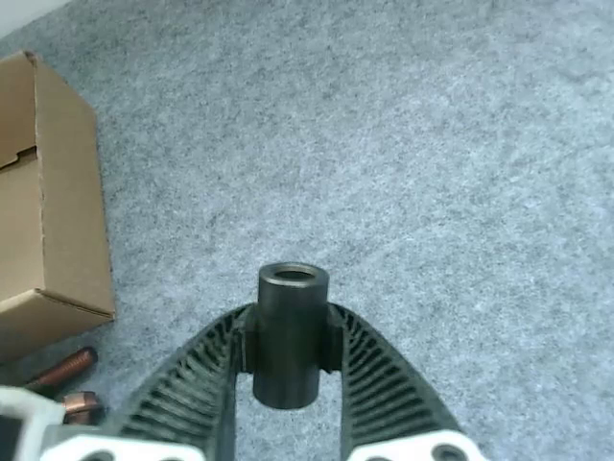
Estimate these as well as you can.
Measured from the camera, the spot at <128, 181> is 26.4 centimeters away.
Between the spot at <303, 419> and the spot at <97, 19>, the distance is 32.6 centimeters.
The nearer to the camera, of the spot at <520, 54> and the spot at <97, 19>, is the spot at <520, 54>.
The distance from the camera to the spot at <303, 419> comes out to 19.1 centimeters.
The z-distance from the camera to the spot at <191, 89> is 28.2 centimeters.
Going straight from the spot at <224, 145> to the spot at <128, 181> covers 6.4 centimeters.
The spot at <224, 145> sits 25.8 centimeters from the camera.
